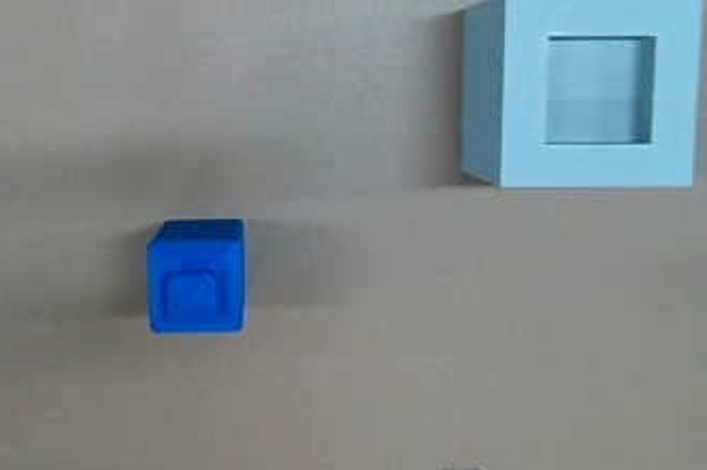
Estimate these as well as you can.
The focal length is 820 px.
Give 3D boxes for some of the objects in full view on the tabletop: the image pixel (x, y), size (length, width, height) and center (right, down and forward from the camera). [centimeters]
- blue cube: [196, 277]; [4.9, 4.6, 7.6]; [-7.9, 1.8, 42.6] cm

